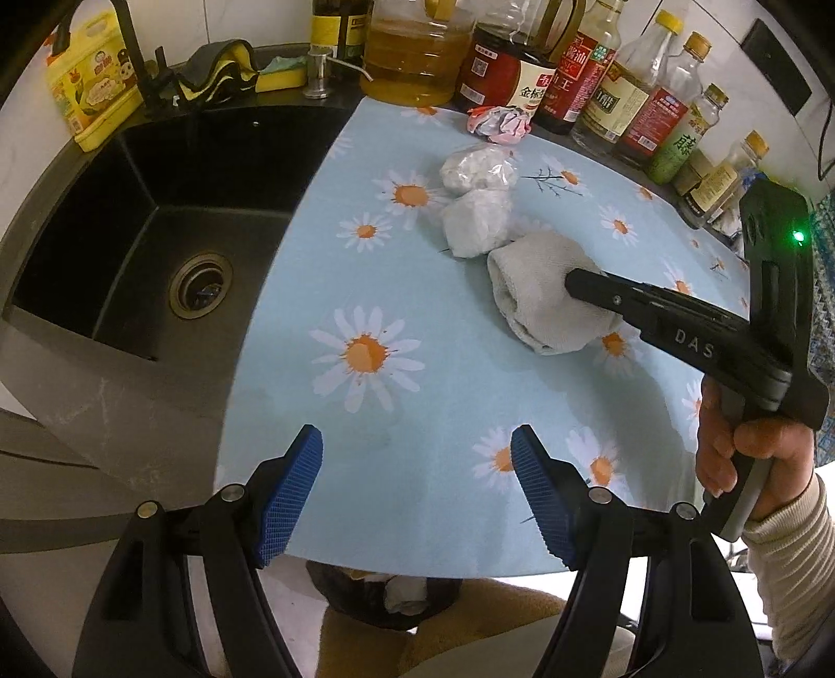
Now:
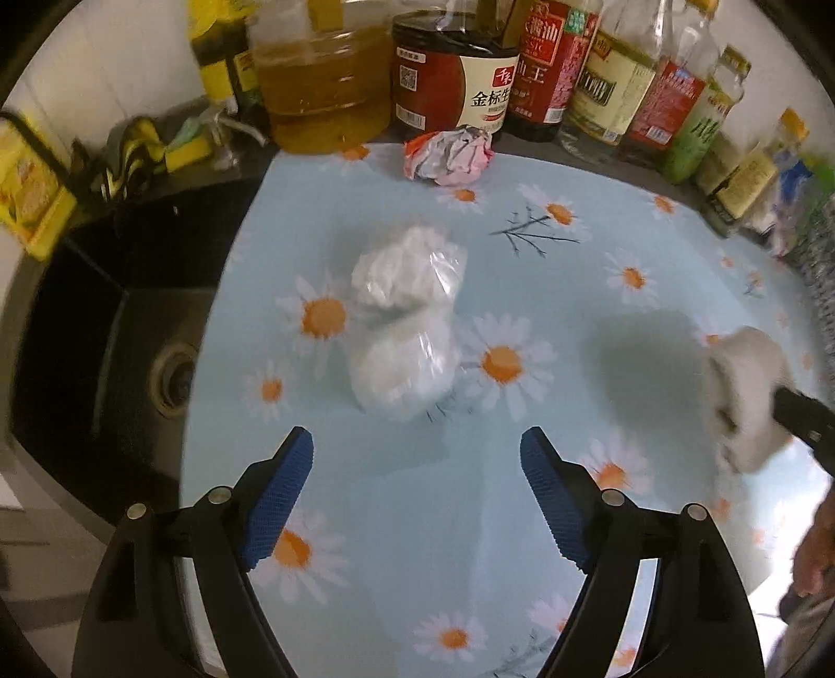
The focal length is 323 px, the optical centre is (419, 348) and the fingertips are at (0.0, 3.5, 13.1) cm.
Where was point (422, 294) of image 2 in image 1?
[493, 182]
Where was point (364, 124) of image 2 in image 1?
[436, 92]
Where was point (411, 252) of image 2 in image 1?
[490, 156]
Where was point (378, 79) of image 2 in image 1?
[454, 64]
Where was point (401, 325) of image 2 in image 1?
[481, 192]
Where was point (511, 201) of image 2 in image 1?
[537, 162]
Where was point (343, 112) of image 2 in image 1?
[426, 80]
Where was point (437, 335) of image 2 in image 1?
[507, 199]
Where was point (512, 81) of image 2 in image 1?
[548, 85]
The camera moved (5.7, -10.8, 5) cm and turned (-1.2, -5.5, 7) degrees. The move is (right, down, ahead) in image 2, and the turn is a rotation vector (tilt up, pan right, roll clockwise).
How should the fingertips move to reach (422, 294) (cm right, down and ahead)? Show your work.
Match in image 1: (493, 182)
Lens distortion: too large to triangulate
Depth: about 15.1 cm
Right of the camera = (x - centre x) * depth / focal length = (422 - 419) * 15.1 / 323 = 0.1 cm
Down from the camera = (y - centre y) * depth / focal length = (294 - 348) * 15.1 / 323 = -2.5 cm
Offset = (right, down, depth) - fingertips = (0.1, -2.5, 15.1) - (0.0, 3.5, 13.1) = (0.1, -6.0, 2.0) cm
Between the fingers? no
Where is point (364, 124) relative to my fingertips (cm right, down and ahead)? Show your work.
Match in image 1: (436, 92)
Lens distortion: too large to triangulate
Depth: about 22.4 cm
Right of the camera: about -4.7 cm
Down from the camera: about -19.1 cm
Offset = (right, down, depth) - fingertips = (-4.7, -19.1, 22.4) - (0.0, 3.5, 13.1) = (-4.7, -22.6, 9.3) cm
Between the fingers? no
